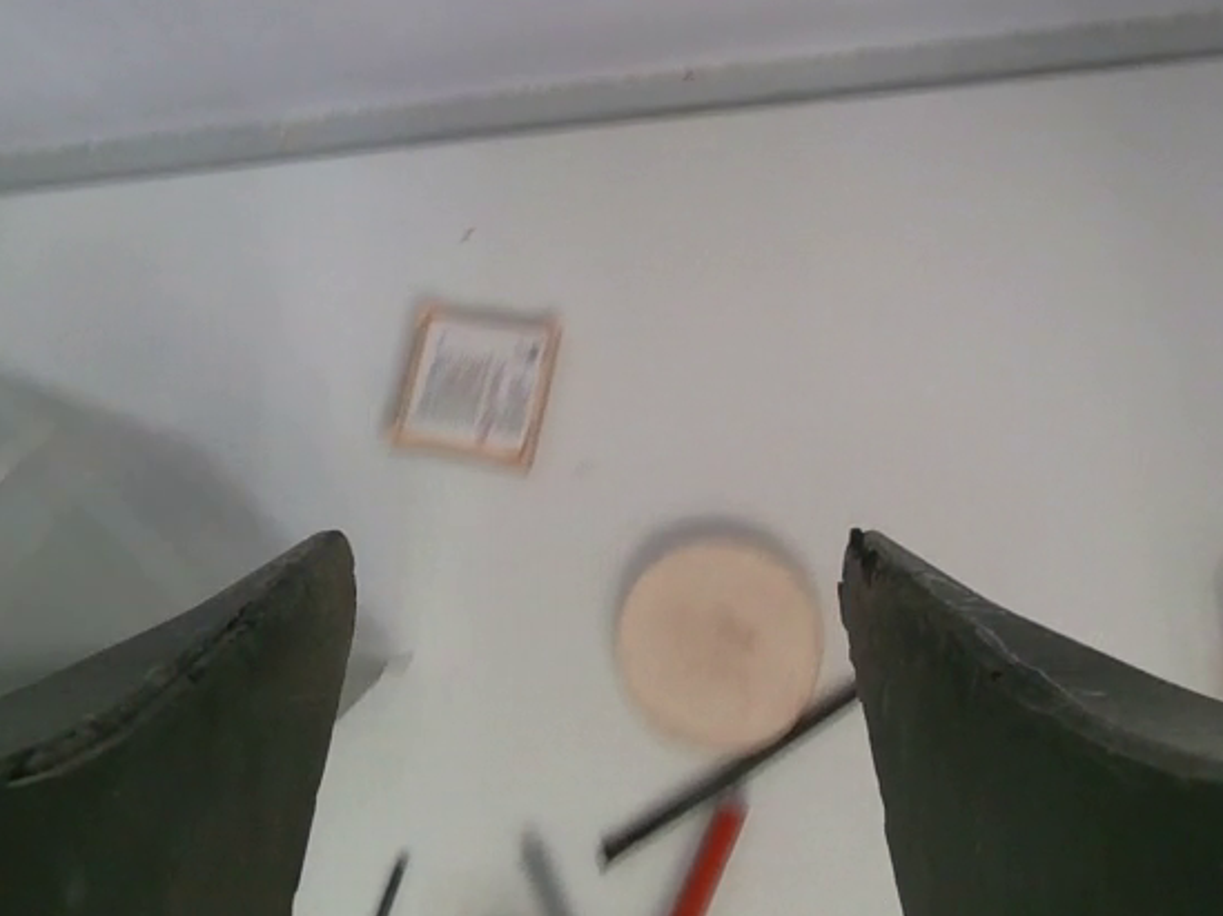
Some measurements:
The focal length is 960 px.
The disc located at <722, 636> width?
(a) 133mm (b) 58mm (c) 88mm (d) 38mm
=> (c) 88mm
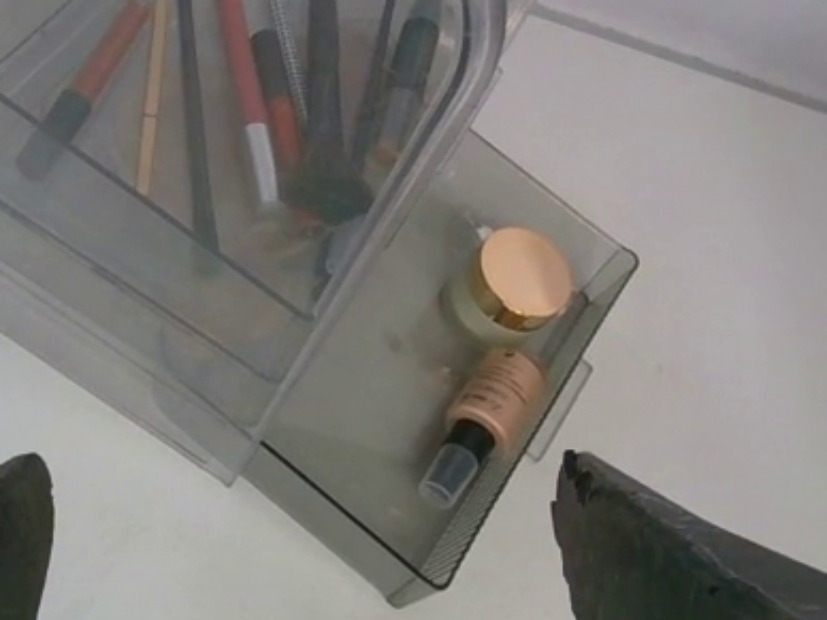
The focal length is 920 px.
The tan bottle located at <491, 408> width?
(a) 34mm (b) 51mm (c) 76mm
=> (a) 34mm
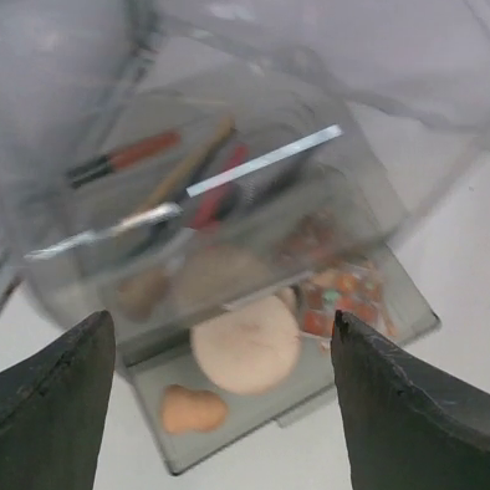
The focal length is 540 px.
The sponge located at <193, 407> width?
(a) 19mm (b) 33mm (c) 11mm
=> (b) 33mm
